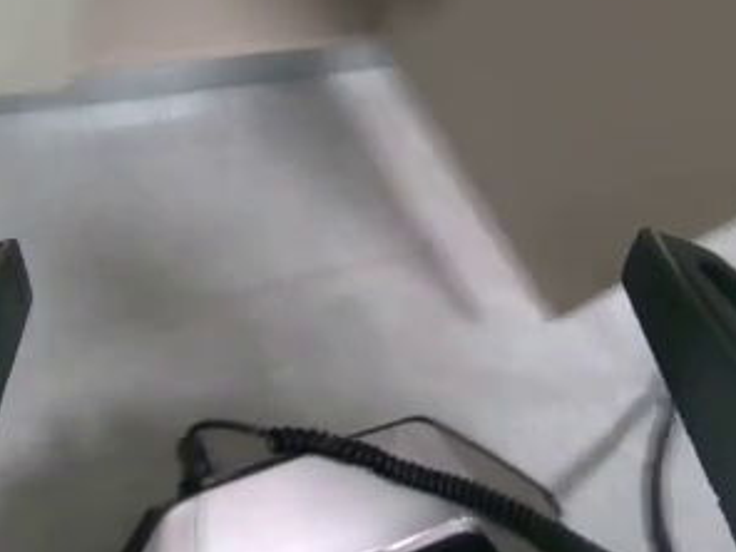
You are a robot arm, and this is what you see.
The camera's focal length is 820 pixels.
farther from camera: pixel x=302, y=38 than pixel x=528, y=488? Yep.
Depth estimate for pixel x=18, y=138, please. I need it in cm. 86.8
Who's closer to the camera, pixel x=409, y=41 or pixel x=234, y=513? pixel x=234, y=513
Not the pixel distance, the real one: how far is pixel x=491, y=239 from pixel x=234, y=513? I need it in cm. 60.0
In the actual world, pixel x=528, y=488 is how far from pixel x=409, y=41? I need it in cm. 48.3
